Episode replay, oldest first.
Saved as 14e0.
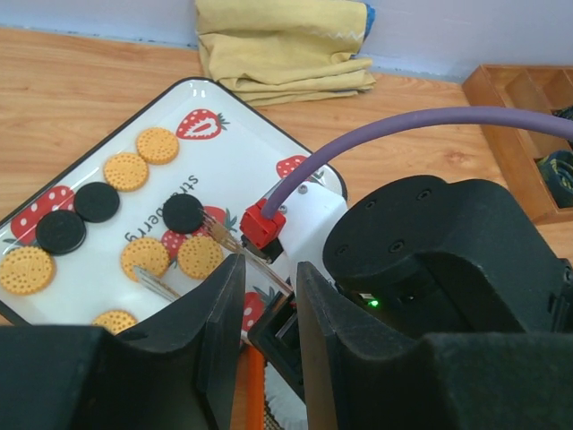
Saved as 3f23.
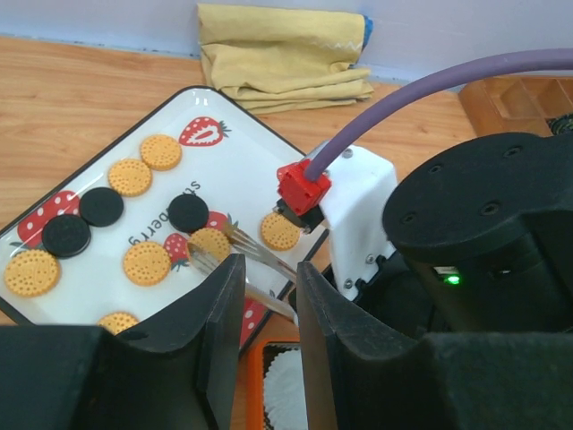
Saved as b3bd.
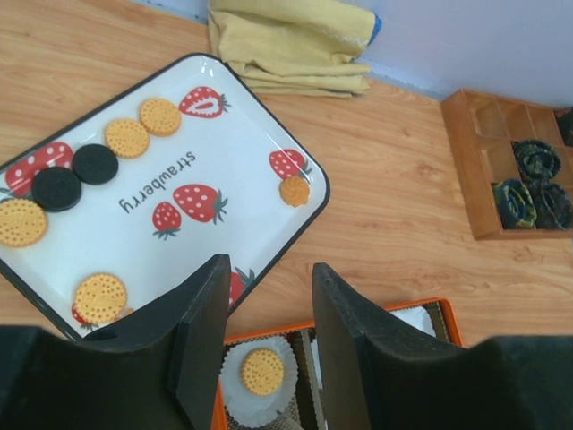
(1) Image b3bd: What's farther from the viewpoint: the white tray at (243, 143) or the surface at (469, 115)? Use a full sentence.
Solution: Comparing how far the white tray at (243, 143) and the surface at (469, 115) are from the camera, the farther is the surface at (469, 115).
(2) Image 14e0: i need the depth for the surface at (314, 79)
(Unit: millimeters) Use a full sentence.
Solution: The distance from the camera to the surface at (314, 79) is 531 mm.
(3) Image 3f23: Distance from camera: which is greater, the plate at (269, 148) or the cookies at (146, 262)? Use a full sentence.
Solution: From the camera's viewpoint, the farther of the plate at (269, 148) and the cookies at (146, 262) is the plate.
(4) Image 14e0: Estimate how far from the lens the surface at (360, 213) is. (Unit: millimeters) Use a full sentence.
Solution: The surface at (360, 213) has a depth from the camera of 167 mm.
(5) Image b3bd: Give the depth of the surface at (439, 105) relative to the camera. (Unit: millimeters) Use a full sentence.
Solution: The distance between the camera and the surface at (439, 105) comes out to 717 mm.
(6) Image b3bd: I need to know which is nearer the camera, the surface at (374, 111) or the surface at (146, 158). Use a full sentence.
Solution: Of the surface at (146, 158) and the surface at (374, 111), the one nearer the lens is the surface at (146, 158).
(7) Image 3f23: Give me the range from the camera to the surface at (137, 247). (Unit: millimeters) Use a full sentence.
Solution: Seen from the camera, the surface at (137, 247) lies at a depth of 404 mm.
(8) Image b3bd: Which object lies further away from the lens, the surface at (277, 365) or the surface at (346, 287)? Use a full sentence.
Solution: Comparing the surface at (277, 365) with the surface at (346, 287), the object at greater depth is the surface at (277, 365).
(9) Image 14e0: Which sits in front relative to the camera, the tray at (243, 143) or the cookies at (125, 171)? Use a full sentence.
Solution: Of the tray at (243, 143) and the cookies at (125, 171), the shallower in depth is the cookies.
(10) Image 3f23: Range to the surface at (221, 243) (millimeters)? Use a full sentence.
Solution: In camera coordinates, the surface at (221, 243) has a depth of 438 mm.
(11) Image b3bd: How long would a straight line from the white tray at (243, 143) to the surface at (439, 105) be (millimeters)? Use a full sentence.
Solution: Between the white tray at (243, 143) and the surface at (439, 105), the distance is 411 mm.
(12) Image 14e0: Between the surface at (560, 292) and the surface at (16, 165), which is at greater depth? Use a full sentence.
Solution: Between the surface at (560, 292) and the surface at (16, 165), the greater distance from the camera belongs to the surface at (16, 165).
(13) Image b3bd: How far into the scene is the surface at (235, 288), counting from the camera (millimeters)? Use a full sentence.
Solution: The z-distance from the camera to the surface at (235, 288) is 438 mm.
